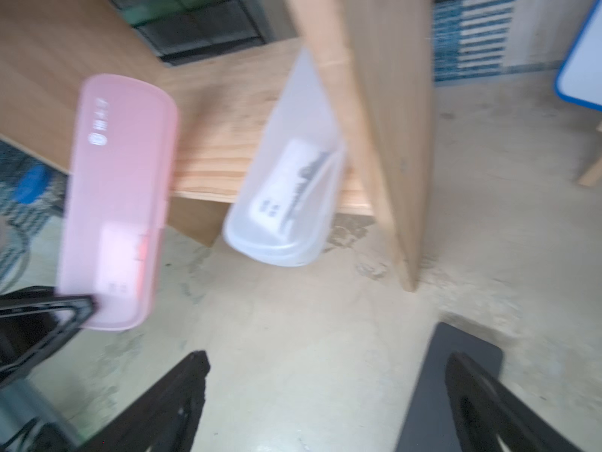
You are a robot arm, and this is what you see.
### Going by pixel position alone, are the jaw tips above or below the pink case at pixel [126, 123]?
Below.

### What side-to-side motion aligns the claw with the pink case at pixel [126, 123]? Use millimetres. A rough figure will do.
Left by 187 mm.

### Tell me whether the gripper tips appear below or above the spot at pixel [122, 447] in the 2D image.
Above.

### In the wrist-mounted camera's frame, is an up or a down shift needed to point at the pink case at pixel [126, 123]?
Up.

